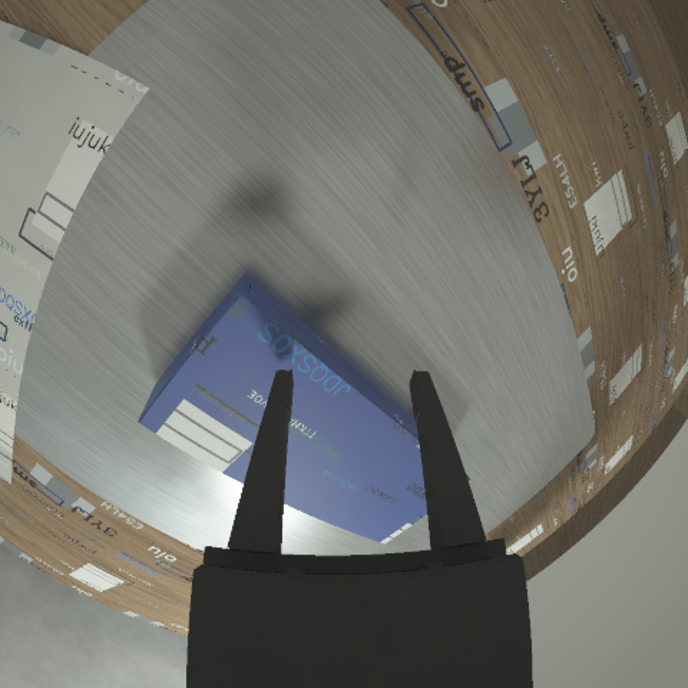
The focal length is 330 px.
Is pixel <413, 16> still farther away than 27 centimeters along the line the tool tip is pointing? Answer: No.
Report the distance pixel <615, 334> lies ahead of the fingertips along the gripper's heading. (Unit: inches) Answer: 3.3 inches ahead.
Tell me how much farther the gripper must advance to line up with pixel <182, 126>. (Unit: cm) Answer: 7.3 centimeters or so.
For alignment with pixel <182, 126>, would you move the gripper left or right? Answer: From what I can see, left.
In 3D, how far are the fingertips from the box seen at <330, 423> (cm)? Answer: 3.3 centimeters from the fingertips.
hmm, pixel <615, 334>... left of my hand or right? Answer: Should be right.
